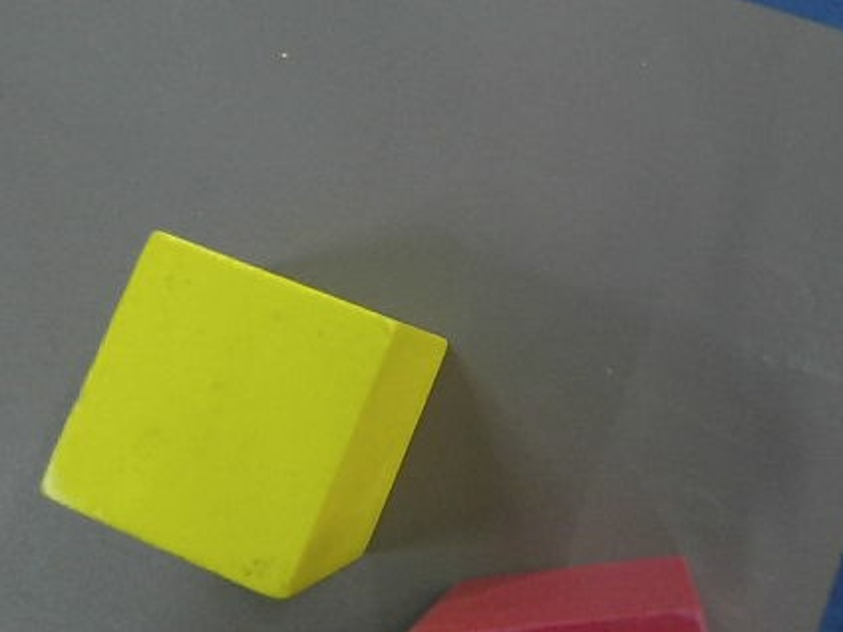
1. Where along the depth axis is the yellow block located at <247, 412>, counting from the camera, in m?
0.157 m
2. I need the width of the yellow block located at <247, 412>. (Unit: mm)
63 mm
